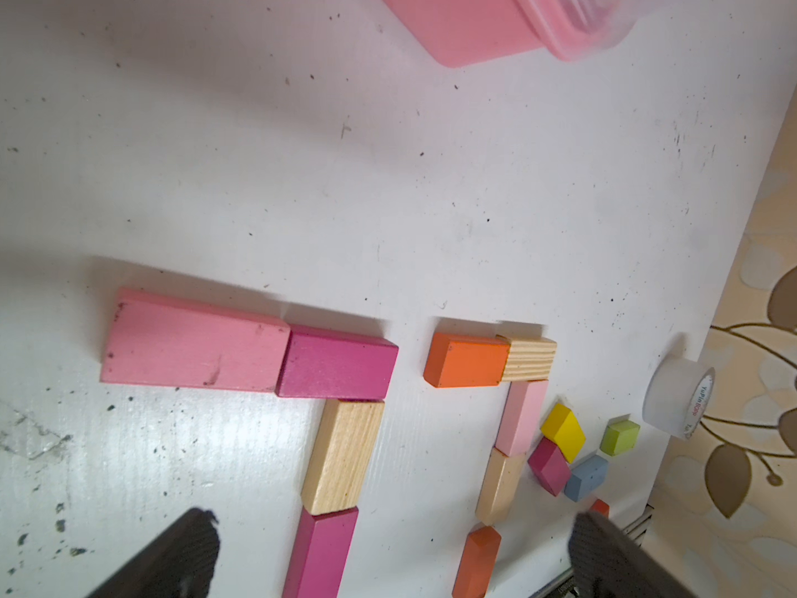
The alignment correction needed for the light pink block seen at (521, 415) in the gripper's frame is 0.10 m to the right and 0.10 m down.
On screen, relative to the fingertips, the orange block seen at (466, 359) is higher.
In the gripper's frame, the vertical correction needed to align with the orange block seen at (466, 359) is 0.04 m down.
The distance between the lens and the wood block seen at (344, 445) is 0.19 m.
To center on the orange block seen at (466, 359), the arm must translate right.
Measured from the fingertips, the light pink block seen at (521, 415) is 0.22 m away.
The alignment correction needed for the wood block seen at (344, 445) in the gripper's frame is 0.03 m to the left and 0.05 m down.
